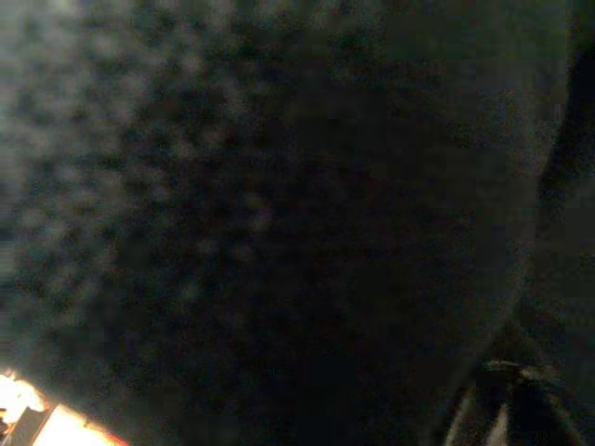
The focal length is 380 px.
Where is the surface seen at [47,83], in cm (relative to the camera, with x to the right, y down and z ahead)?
(-3.1, -1.7, 4.6)

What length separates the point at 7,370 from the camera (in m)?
0.046

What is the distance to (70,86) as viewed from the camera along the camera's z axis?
0.043 m

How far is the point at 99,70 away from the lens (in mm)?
42

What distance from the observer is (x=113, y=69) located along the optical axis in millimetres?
43

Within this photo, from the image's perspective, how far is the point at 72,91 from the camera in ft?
0.144

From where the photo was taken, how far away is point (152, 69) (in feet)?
0.146

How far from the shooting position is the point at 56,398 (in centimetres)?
4.3

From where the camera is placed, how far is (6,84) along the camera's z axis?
0.138ft

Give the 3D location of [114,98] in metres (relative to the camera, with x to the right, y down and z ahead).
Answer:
(-0.022, -0.014, 0.045)

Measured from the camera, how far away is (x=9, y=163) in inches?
1.78
